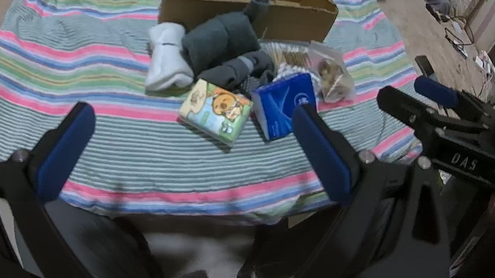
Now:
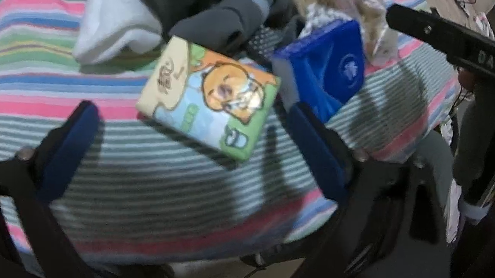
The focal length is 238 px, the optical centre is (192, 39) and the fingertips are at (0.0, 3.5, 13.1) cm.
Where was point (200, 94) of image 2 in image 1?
[211, 107]
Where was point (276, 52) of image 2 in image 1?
[254, 90]
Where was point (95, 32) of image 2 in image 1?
[158, 74]
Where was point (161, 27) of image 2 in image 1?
[193, 74]
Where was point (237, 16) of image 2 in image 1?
[233, 70]
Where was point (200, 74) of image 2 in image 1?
[212, 97]
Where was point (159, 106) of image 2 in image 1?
[190, 112]
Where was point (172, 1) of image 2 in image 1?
[200, 61]
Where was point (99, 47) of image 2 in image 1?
[159, 82]
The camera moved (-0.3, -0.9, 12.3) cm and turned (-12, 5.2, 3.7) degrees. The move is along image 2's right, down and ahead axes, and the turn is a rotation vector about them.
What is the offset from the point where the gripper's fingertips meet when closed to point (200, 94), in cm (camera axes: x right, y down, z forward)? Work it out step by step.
Match in image 1: (211, 107)
Lens distortion: small
With the camera's turn undone = (211, 107) rotated by (12, -5.2, -3.7) degrees = (192, 55)
Parallax in y = 55 - 94 = -39 px
Pixels from centre = 55 - 39 = 16 px
Depth = (focal length * move down - pixels from centre * move ahead) / parallax = (238 * (-0.9) - 16 * 12.3) / (-39) = (-214.2 - 196.8) / (-39) = -411 / (-39) = 10.5 cm
Right of the camera = (x - centre x) * depth / focal length = (200 - 192) * 10.5 / 238 = 0.4 cm
Down from the camera = (y - centre y) * depth / focal length = (94 - 39) * 10.5 / 238 = 2.4 cm
From the fingertips = (right, down, depth) - fingertips = (0.4, 2.4, 10.5) - (0.0, 3.5, 13.1) = (0.4, -1.1, -2.6) cm
Would closing now pinch that exact spot? maybe
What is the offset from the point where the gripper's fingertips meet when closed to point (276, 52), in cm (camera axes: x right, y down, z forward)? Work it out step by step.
Match in image 1: (254, 90)
Lens distortion: small
With the camera's turn undone = (254, 90) rotated by (12, -5.2, -3.7) degrees = (232, 36)
Parallax in x = 232 - 276 = -44 px
Pixels from centre = 232 - 192 = 40 px
Depth = (focal length * move right - pixels from centre * move ahead) / parallax = (238 * (-0.3) - 40 * 12.3) / (-44) = (-71.4 - 492) / (-44) = -563.4 / (-44) = 12.8 cm
Right of the camera ~ 4.7 cm
Down from the camera ~ 0.7 cm
From the fingertips = (right, down, depth) - fingertips = (4.7, 0.7, 12.8) - (0.0, 3.5, 13.1) = (4.7, -2.8, -0.3) cm
Would closing now pinch that exact spot? no
